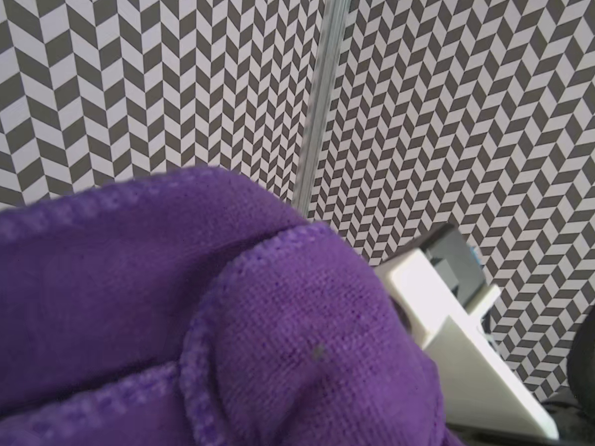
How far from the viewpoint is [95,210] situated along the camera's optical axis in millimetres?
62

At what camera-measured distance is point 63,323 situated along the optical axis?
6.1 cm

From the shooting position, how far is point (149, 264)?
6.8cm

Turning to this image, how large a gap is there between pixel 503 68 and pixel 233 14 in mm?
419

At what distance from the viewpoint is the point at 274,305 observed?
64mm

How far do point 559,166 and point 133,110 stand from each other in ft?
2.080

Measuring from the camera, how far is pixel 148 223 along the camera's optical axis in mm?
67

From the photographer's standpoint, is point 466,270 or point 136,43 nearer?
point 466,270

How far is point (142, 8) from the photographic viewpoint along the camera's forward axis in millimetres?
417

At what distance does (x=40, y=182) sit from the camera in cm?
40.9

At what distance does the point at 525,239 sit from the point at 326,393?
652mm

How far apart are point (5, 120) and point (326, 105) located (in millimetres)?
546

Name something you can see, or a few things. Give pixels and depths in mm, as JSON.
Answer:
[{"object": "cloth", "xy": [282, 366], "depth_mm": 63}]

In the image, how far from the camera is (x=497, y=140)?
57.0cm

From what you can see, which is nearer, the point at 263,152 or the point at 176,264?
the point at 176,264

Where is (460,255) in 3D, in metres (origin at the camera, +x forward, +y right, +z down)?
(0.131, 0.065, 0.012)

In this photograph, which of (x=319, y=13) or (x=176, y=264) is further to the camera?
(x=319, y=13)

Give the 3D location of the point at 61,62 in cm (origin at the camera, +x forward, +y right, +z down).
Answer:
(37.9, -25.0, -15.7)
